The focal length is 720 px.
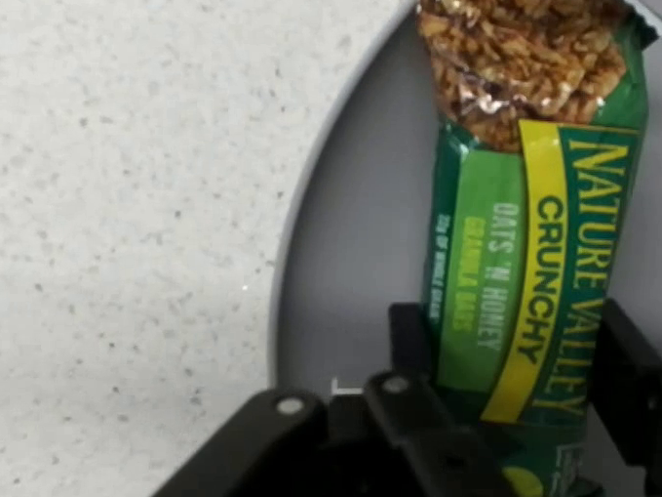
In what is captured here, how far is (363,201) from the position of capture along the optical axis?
18.7cm

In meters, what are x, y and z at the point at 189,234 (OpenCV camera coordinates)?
(-0.037, -0.004, 0.193)

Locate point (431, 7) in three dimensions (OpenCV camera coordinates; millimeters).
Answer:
(21, -50, 149)

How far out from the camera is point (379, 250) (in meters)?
0.19

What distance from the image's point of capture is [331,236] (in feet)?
0.62

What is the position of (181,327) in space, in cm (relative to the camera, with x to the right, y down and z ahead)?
(-4.1, 2.2, 19.9)

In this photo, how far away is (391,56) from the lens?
180 millimetres

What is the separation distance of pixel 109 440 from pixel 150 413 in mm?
15

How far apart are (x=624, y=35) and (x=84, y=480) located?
0.602 feet

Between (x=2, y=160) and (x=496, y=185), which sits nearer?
(x=496, y=185)

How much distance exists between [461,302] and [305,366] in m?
0.06

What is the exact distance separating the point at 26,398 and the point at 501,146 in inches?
5.82

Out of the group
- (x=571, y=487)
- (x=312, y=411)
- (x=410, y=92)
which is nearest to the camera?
(x=312, y=411)

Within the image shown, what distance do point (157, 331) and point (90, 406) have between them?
0.03 m

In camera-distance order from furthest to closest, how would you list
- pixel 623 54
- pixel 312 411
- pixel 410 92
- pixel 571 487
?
pixel 410 92, pixel 571 487, pixel 623 54, pixel 312 411

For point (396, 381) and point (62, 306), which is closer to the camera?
point (396, 381)

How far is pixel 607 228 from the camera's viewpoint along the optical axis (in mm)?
146

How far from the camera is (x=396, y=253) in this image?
190 mm

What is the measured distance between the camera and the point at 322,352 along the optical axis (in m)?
0.20

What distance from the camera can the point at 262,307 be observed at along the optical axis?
19.7 cm

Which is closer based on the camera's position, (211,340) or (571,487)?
(571,487)

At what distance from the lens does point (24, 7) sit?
183 mm
